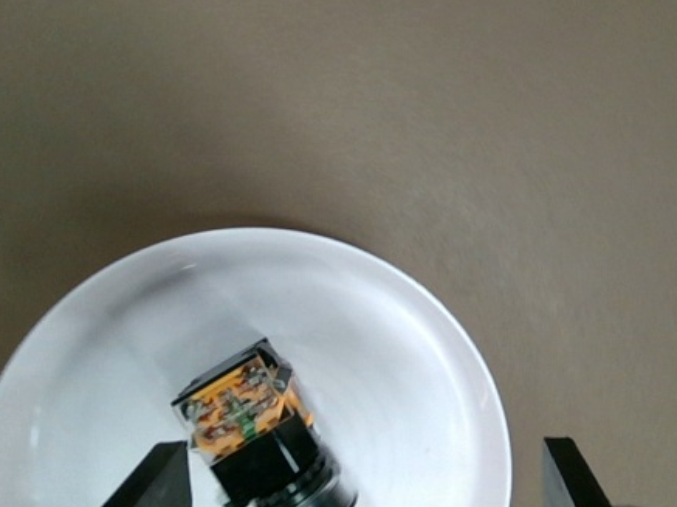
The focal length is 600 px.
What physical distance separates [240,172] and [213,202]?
15 millimetres

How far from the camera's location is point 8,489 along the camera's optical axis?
0.221 m

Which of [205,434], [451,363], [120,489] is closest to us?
[120,489]

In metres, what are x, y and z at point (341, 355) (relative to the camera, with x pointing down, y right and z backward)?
(0.038, 0.002, -0.225)

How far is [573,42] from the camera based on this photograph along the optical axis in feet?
0.720

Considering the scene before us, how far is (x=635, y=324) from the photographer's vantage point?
0.757 ft

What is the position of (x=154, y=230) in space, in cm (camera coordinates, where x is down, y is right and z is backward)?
(-0.9, -6.6, -22.5)

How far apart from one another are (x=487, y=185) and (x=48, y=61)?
163 mm

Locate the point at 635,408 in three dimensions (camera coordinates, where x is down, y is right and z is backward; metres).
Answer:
(0.063, 0.121, -0.234)

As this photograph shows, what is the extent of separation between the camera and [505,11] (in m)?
0.218

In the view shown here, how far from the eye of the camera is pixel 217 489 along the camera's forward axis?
0.232 metres

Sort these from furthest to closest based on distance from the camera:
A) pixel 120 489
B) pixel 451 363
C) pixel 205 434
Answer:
pixel 451 363 → pixel 205 434 → pixel 120 489

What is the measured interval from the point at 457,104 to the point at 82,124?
135 mm

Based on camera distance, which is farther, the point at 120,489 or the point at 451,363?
the point at 451,363

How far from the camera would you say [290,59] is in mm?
219

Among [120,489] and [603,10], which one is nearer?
[120,489]

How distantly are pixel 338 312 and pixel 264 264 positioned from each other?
0.105 ft

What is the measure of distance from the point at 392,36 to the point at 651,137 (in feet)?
0.358

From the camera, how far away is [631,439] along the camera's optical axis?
235 millimetres

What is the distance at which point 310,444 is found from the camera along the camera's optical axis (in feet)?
0.668

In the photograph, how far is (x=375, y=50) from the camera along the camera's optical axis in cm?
21.9

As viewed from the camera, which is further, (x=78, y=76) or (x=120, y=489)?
(x=78, y=76)

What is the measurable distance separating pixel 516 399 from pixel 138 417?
0.142 meters
